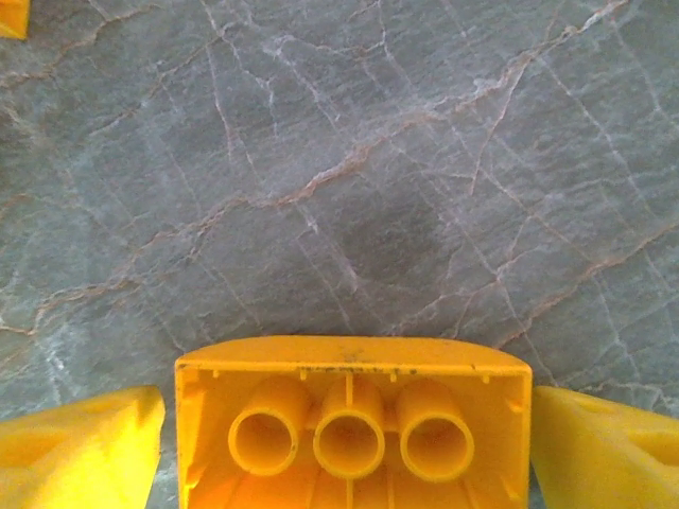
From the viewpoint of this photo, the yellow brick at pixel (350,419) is 8.1 centimeters away.
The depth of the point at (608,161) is 9.1 centimeters.
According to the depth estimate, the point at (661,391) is 9.3 centimeters from the camera.
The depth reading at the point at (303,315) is 9.7 centimeters.
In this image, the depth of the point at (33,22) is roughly 9.8 centimeters.
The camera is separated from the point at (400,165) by 9.4 centimeters.
